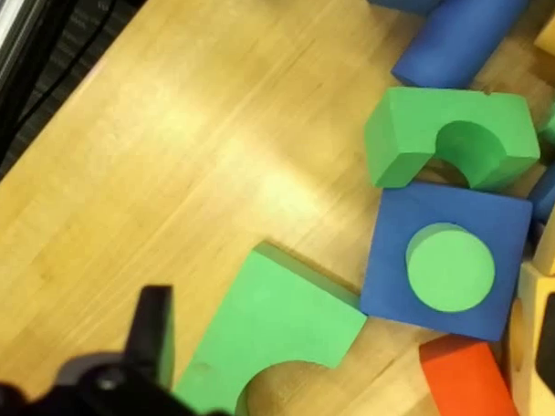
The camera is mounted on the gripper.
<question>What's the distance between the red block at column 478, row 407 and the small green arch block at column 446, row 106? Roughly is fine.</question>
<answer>16 cm.</answer>
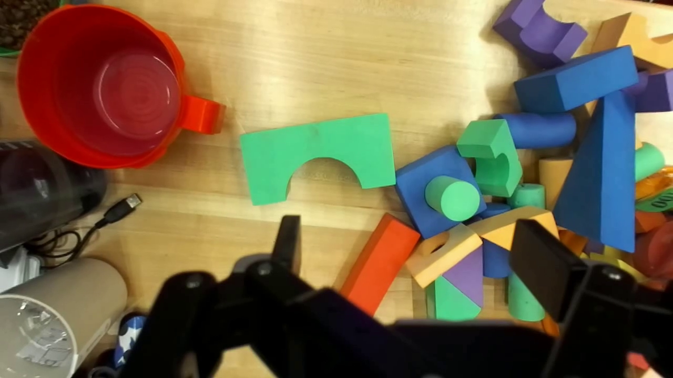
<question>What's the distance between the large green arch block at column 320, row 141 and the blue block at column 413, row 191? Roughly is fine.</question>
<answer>11 cm.</answer>
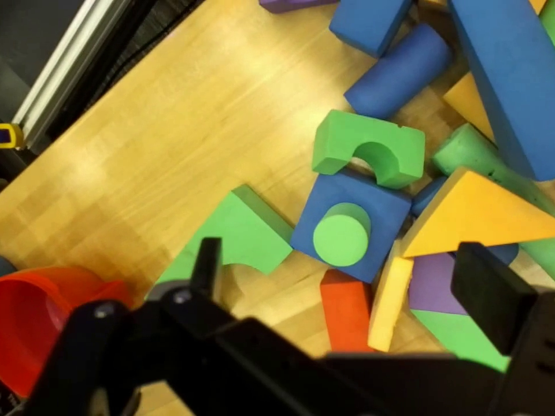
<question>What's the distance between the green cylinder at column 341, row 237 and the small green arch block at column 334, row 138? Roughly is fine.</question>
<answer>7 cm.</answer>
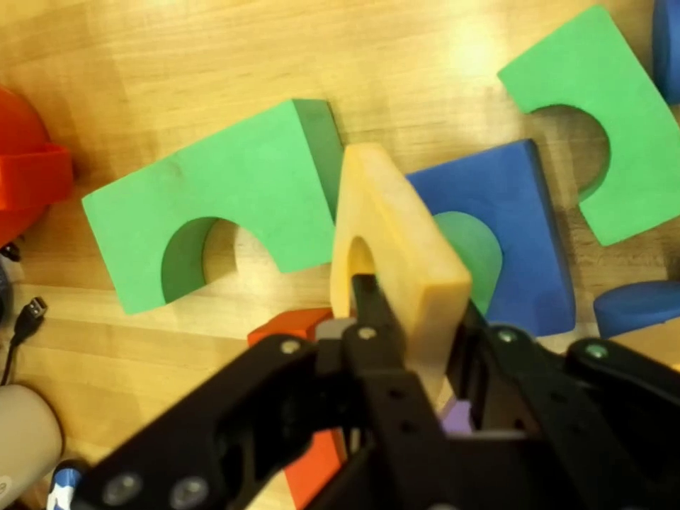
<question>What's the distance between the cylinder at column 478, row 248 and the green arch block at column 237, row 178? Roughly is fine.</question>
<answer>12 cm.</answer>
